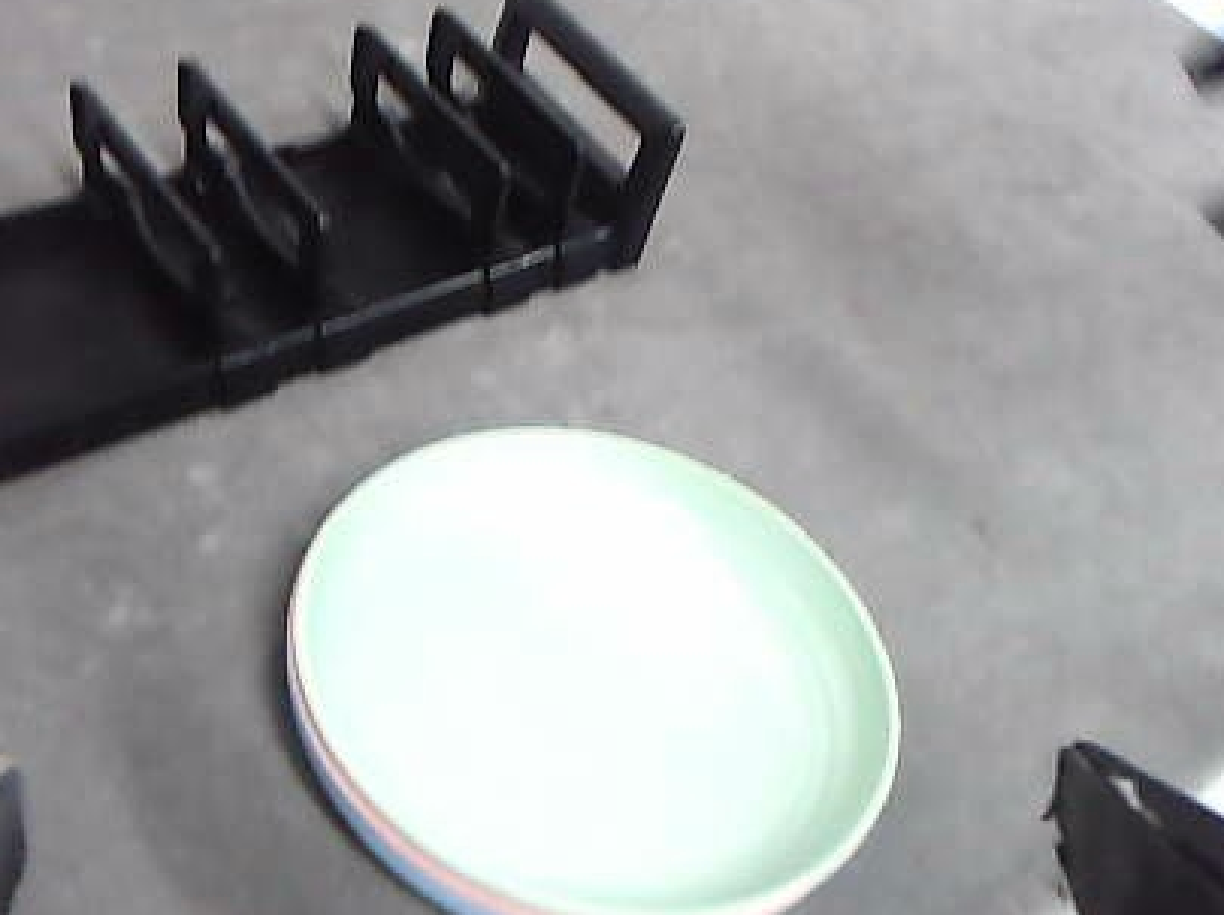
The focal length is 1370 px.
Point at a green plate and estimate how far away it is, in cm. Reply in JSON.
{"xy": [593, 674], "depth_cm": 48.6}
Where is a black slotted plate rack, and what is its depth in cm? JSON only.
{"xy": [128, 282], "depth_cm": 55.5}
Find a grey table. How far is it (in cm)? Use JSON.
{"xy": [1004, 342], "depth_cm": 67.7}
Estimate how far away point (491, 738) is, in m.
0.459
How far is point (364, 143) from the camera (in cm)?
64.1
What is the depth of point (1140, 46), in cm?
92.1
